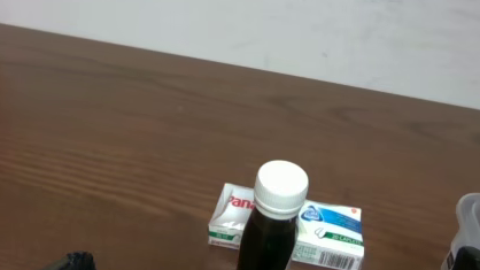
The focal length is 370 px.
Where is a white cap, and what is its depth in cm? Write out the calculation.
Location: (281, 182)
Endpoints: (273, 218), (287, 161)
Apparent span = √((287 − 273)² + (218 − 161)²) = 59 px
Actual span ≈ 3.4 cm
Distance from the camera = focal length × actual span ÷ apparent span = 370 × 3.4 ÷ 59 = 21.3 cm
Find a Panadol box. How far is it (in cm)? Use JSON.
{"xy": [330, 245], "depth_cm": 28.1}
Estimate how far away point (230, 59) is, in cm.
62.1
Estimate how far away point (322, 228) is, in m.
0.29
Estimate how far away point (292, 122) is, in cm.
48.9
